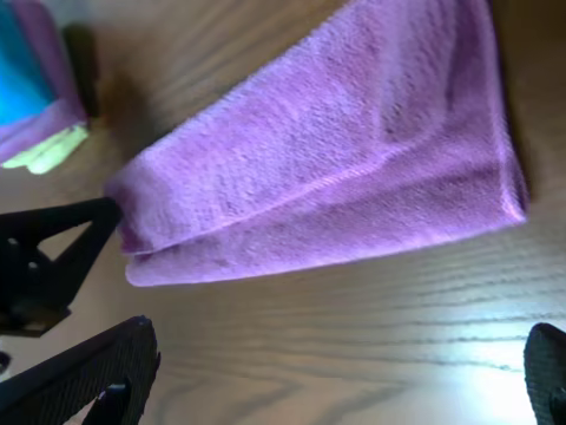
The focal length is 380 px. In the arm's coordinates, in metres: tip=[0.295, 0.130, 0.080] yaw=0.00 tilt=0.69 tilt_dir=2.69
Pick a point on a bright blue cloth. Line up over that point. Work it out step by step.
Bright blue cloth: at (7, 92)
Where the gripper would land: (462, 267)
Offset right in the picture ~ -0.363 m
Offset up in the picture ~ 0.099 m
Picture right, in the arm's axes = (cos(yaw), sin(yaw)) = (cos(0.00), sin(0.00)) = (1.000, 0.000)
Picture up, in the arm's axes = (-sin(yaw), cos(yaw)) = (0.000, 1.000)
Move = offset right * picture right + offset up * picture up = -0.363 * (1.000, 0.000) + 0.099 * (0.000, 1.000) = (-0.363, 0.099) m
New position = tip + move = (0.295, 0.130) + (-0.363, 0.099) = (-0.068, 0.229) m
Length of the move = sqrt((-0.363)**2 + 0.099**2) = 0.376 m
Lined up to begin with (within 0.02 m)? 0.376 >= 0.02, so no
